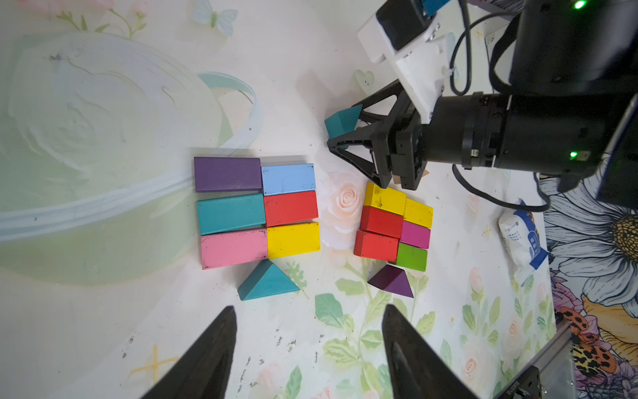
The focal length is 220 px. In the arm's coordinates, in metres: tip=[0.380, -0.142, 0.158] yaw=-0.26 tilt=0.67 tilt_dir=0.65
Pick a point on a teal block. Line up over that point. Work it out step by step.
Teal block: pixel (266, 281)
Spot straight below the gripper: (251, 254)
Error right in the picture: about 0.012 m
Error up in the picture: about -0.022 m
Picture right, in the arm's axes = (cos(yaw), sin(yaw)) = (cos(-0.26), sin(-0.26)) = (0.966, -0.257)
Picture up, in the arm's axes = (-sin(yaw), cos(yaw)) = (0.257, 0.966)
Move = error right * picture right + error up * picture up = 0.012 * (0.966, -0.257) + (-0.022) * (0.257, 0.966) = (0.006, -0.024) m
New position = tip + move = (0.380, -0.142) + (0.006, -0.024) = (0.386, -0.166) m
Distance to move = sqrt(0.006^2 + (-0.024)^2) = 0.025 m
Lined up already (within 0.02 m)? 0.025 >= 0.02, so no
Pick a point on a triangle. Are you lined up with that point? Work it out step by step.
Triangle: pixel (388, 280)
Spot straight below the gripper: (251, 254)
Error right in the picture: about 0.170 m
Error up in the picture: about -0.045 m
Picture right, in the arm's axes = (cos(yaw), sin(yaw)) = (cos(-0.26), sin(-0.26)) = (0.966, -0.257)
Picture up, in the arm's axes = (-sin(yaw), cos(yaw)) = (0.257, 0.966)
Move = error right * picture right + error up * picture up = 0.170 * (0.966, -0.257) + (-0.045) * (0.257, 0.966) = (0.153, -0.087) m
New position = tip + move = (0.380, -0.142) + (0.153, -0.087) = (0.533, -0.229) m
Distance to move = sqrt(0.153^2 + (-0.087)^2) = 0.176 m
Lined up (within 0.02 m)? 0.176 >= 0.02, so no
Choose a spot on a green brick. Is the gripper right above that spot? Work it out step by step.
Green brick: pixel (410, 256)
Spot straight below the gripper: (251, 254)
Error right in the picture: about 0.222 m
Error up in the picture: about -0.024 m
Picture right, in the arm's axes = (cos(yaw), sin(yaw)) = (cos(-0.26), sin(-0.26)) = (0.966, -0.257)
Picture up, in the arm's axes = (-sin(yaw), cos(yaw)) = (0.257, 0.966)
Move = error right * picture right + error up * picture up = 0.222 * (0.966, -0.257) + (-0.024) * (0.257, 0.966) = (0.208, -0.080) m
New position = tip + move = (0.380, -0.142) + (0.208, -0.080) = (0.588, -0.222) m
Distance to move = sqrt(0.208^2 + (-0.080)^2) = 0.223 m
Lined up (within 0.02 m)? 0.223 >= 0.02, so no
